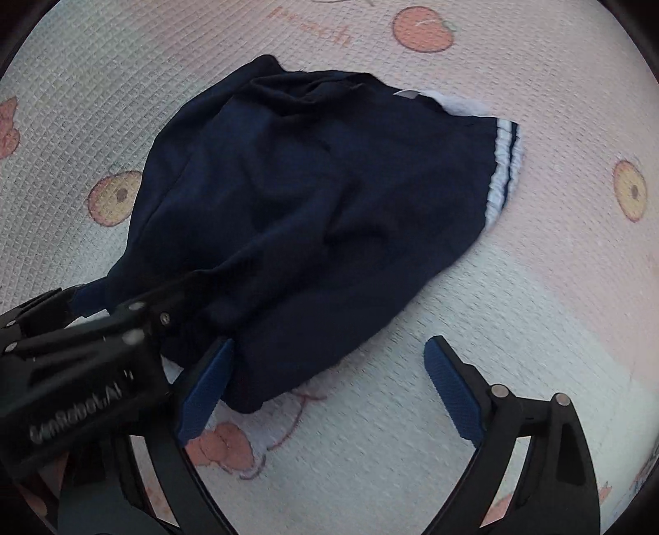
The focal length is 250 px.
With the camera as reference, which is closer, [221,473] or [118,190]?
[221,473]

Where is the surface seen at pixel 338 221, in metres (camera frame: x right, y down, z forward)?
(0.005, -0.023, 0.117)

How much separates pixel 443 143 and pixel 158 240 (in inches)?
6.83

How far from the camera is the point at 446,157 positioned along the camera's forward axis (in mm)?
128

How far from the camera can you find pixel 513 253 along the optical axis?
0.371ft

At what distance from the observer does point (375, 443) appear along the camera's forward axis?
91mm

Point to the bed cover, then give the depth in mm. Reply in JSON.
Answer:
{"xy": [515, 309], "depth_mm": 104}

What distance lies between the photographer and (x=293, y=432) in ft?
0.311

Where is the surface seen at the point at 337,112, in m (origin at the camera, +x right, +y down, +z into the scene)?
(0.005, -0.103, 0.142)

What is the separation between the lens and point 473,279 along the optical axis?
11.1 centimetres

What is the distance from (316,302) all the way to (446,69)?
227 mm

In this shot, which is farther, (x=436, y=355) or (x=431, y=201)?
(x=431, y=201)

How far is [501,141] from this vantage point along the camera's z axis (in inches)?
4.91

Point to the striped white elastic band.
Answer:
(505, 165)

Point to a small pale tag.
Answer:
(406, 95)

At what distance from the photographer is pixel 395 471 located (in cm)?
8.5

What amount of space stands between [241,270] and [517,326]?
135 mm

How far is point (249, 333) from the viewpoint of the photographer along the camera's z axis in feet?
0.338
